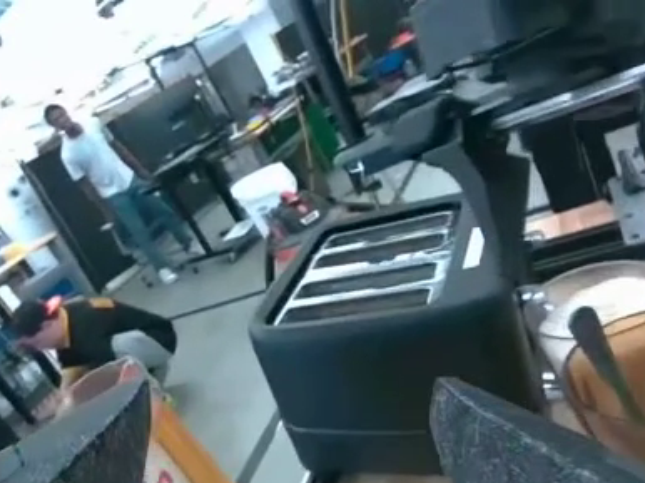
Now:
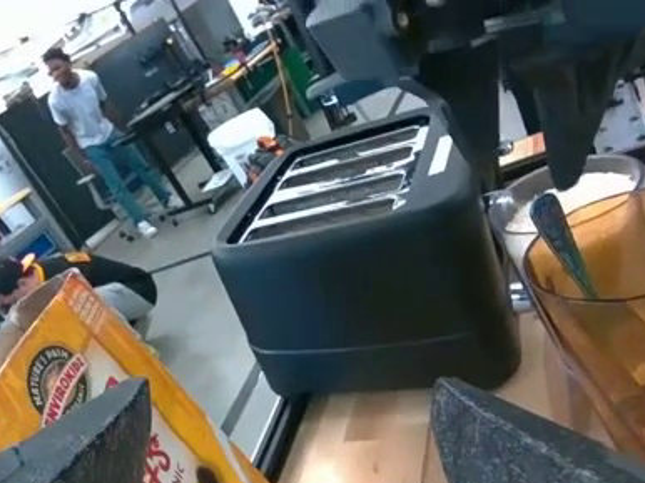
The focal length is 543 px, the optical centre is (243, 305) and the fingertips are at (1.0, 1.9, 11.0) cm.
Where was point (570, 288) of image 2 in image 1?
[609, 399]
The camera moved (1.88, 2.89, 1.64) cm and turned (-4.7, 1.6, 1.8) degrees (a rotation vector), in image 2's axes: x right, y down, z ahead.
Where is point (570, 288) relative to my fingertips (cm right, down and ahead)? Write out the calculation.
Same point in image 1: (609, 399)
Lens distortion: small
Corrected for the turn = (609, 399) rotated by (4.7, -1.6, -1.8) degrees = (586, 341)
Disparity in y = 341 - 288 = 53 px
Pixels from centre = 341 - 305 = 36 px
Depth = (focal length * move down - pixels from centre * move ahead) / disparity = (543 * 2.89 - 36 * 1.64) / 53 = (1569.27 - 59.04) / 53 = 1510.23 / 53 = 28.5 cm
Right of the camera = (x - centre x) * depth / focal length = (570 - 243) * 28.5 / 543 = 17.2 cm
Down from the camera = (y - centre y) * depth / focal length = (288 - 305) * 28.5 / 543 = -0.9 cm
From the fingertips = (right, down, depth) - fingertips = (17.2, -0.9, 28.5) - (1.0, 1.9, 11.0) = (16.2, -2.8, 17.5) cm
Between the fingers? no
